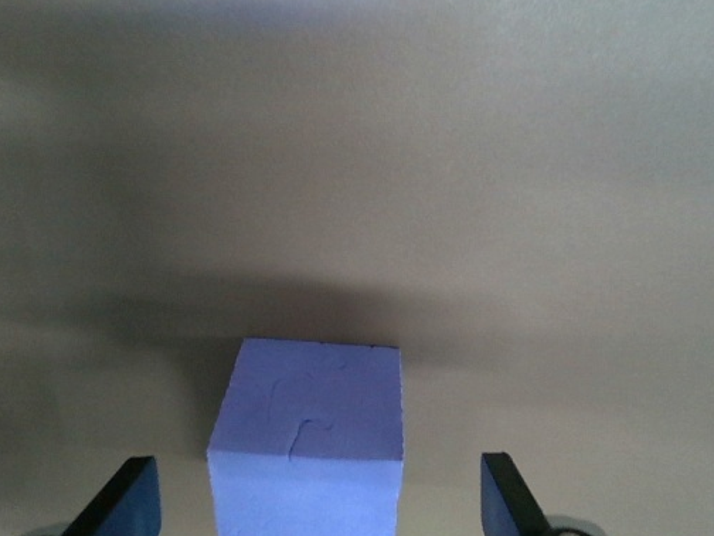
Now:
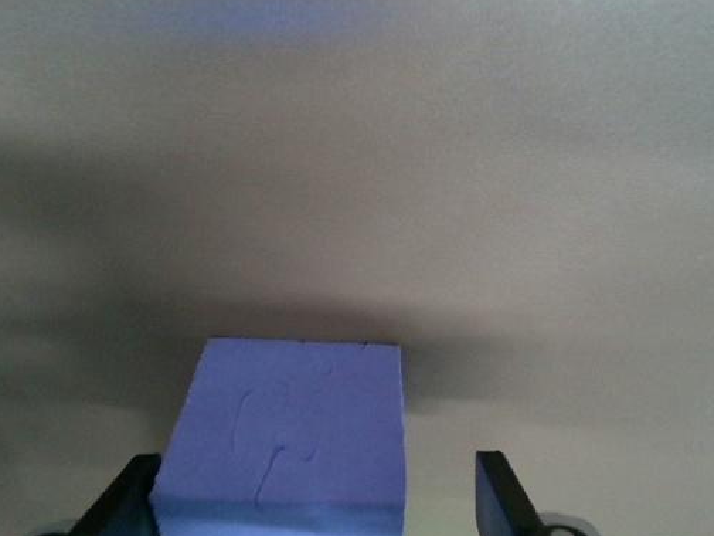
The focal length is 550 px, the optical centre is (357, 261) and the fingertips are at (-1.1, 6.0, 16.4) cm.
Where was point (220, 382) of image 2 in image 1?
[256, 371]
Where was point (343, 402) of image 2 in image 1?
[355, 383]
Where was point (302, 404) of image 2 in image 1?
[322, 384]
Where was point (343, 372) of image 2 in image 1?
[355, 367]
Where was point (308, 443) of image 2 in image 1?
[328, 417]
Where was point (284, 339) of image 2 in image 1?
[306, 340]
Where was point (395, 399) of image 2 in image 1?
[397, 388]
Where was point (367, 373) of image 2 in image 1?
[374, 369]
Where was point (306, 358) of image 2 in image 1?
[325, 355]
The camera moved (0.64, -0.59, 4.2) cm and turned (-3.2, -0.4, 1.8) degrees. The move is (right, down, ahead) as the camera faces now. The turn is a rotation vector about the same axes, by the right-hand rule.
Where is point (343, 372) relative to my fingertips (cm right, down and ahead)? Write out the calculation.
Match in image 1: (355, 367)
Lens distortion: small
With the camera's turn undone = (355, 367) rotated by (3.2, 0.4, -1.8) degrees = (362, 335)
Disparity in y = 335 - 372 = -37 px
Pixels from centre = 335 - 261 = 74 px
Depth = (focal length · move down - pixels from centre · move ahead) / disparity = (550 · (-0.59) - 74 · 4.2) / (-37) = (-324.5 - 310.8) / (-37) = -635.3 / (-37) = 17.2 cm
Right of the camera = (x - centre x) · depth / focal length = (343 - 357) · 17.2 / 550 = -0.4 cm
Down from the camera = (y - centre y) · depth / focal length = (372 - 261) · 17.2 / 550 = 3.5 cm
Offset = (right, down, depth) - fingertips = (-0.4, 3.5, 17.2) - (-1.1, 6.0, 16.4) = (0.7, -2.5, 0.8) cm
If I closed now, would that point be between the fingertips? no
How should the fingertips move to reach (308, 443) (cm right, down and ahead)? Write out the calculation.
Match in image 1: (328, 417)
Lens distortion: small
With the camera's turn undone = (328, 417) rotated by (3.2, 0.4, -1.8) degrees = (337, 385)
Disparity in y = 385 - 443 = -58 px
Pixels from centre = 385 - 261 = 124 px
Depth = (focal length · move down - pixels from centre · move ahead) / disparity = (550 · (-0.59) - 124 · 4.2) / (-58) = (-324.5 - 520.8) / (-58) = -845.3 / (-58) = 14.6 cm
Right of the camera = (x - centre x) · depth / focal length = (308 - 357) · 14.6 / 550 = -1.3 cm
Down from the camera = (y - centre y) · depth / focal length = (443 - 261) · 14.6 / 550 = 4.8 cm
Offset = (right, down, depth) - fingertips = (-1.3, 4.8, 14.6) - (-1.1, 6.0, 16.4) = (-0.2, -1.2, -1.8) cm
If I closed now, would that point be between the fingertips? maybe
